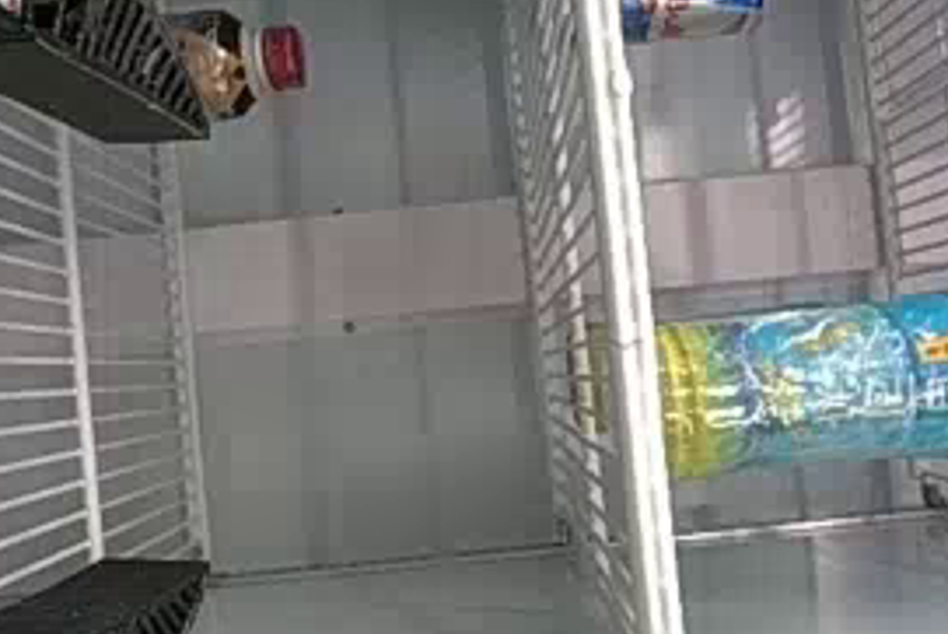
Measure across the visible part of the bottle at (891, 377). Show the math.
Physical size ~ 6.0 cm
Opposite edges: (885, 306), (899, 456)
Size in pixels = sqrt((899 - 885)**2 + (456 - 306)**2) = 151 px
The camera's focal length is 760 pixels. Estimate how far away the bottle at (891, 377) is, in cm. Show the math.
Distance from the camera = focal length * physical size / size in pixels = 760 * 6.0 / 151 = 30.2 cm
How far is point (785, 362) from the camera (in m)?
0.29
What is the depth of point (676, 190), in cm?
59.4
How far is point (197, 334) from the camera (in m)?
0.60
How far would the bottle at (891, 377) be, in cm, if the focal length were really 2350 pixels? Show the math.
Distance from the camera = focal length * physical size / size in pixels = 2350 * 6.0 / 151 = 93.4 cm
